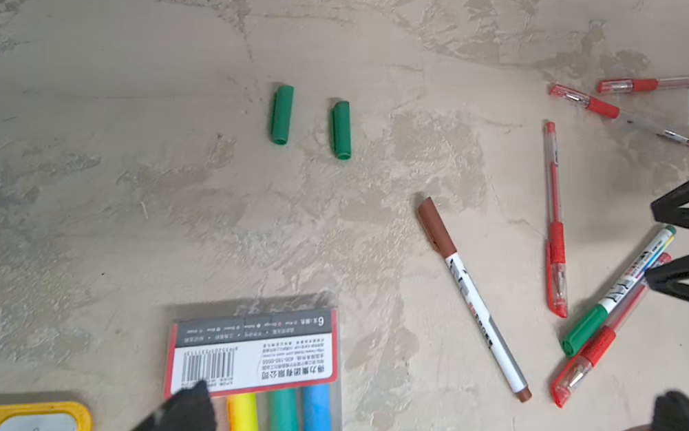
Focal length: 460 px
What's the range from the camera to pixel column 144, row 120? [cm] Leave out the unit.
34.4

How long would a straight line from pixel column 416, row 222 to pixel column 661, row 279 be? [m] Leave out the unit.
0.166

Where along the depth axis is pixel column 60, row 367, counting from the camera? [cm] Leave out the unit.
29.9

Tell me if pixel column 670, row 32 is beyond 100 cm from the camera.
No

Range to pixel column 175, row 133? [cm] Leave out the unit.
34.3

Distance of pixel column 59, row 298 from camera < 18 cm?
No

